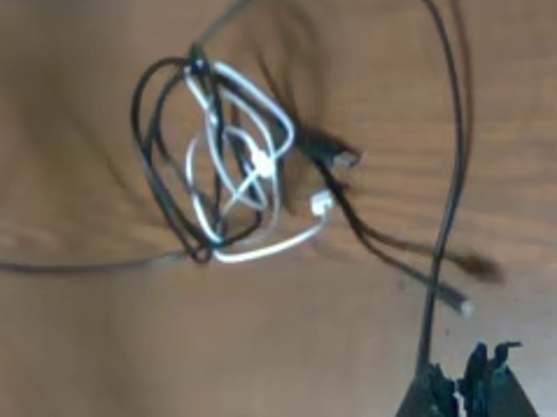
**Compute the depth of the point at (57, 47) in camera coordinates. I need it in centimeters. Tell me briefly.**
Estimated at 70.1 cm.

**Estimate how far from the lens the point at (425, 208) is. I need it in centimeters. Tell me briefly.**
Depth: 48.4 cm.

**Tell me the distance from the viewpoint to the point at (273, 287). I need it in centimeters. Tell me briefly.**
Somewhere near 55.2 cm.

